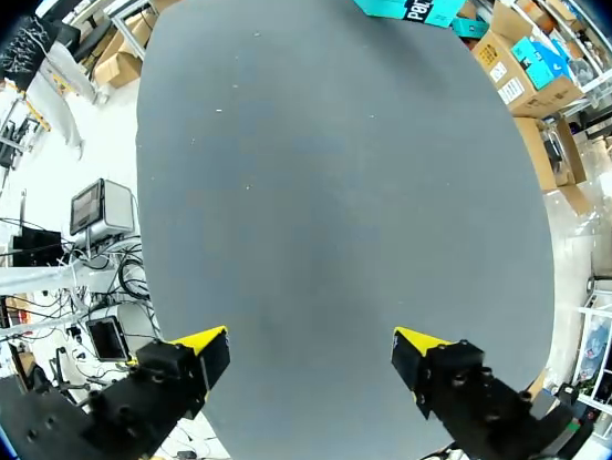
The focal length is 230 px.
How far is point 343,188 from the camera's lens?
267 mm

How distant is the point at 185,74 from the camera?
0.29 m

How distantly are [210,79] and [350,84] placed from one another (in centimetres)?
21.1

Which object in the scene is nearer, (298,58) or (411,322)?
(411,322)

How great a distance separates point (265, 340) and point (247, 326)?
0.03 meters

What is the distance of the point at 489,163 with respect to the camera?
279mm

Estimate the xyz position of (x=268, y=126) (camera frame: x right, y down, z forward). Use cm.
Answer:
(-4.8, -13.2, 27.4)

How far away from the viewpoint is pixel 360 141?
274 mm

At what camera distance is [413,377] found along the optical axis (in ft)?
0.24

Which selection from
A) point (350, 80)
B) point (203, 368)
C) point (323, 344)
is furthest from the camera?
point (350, 80)

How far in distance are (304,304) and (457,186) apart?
0.26 meters

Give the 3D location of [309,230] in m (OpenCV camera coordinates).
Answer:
(0.004, 0.000, 0.261)

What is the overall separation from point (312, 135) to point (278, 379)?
305 mm

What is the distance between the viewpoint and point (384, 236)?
262mm

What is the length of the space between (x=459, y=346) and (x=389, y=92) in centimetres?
33.6

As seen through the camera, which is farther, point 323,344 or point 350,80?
point 350,80

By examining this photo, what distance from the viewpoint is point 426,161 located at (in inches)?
10.77

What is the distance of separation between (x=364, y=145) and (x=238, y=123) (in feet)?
0.54

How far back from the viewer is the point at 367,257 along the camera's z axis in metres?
0.26

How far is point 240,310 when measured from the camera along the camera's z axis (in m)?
0.25

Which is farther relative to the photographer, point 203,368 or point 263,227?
point 263,227

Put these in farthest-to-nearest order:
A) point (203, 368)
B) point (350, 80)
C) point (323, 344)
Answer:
1. point (350, 80)
2. point (323, 344)
3. point (203, 368)

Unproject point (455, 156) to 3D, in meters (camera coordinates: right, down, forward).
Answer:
(0.216, -0.109, 0.276)
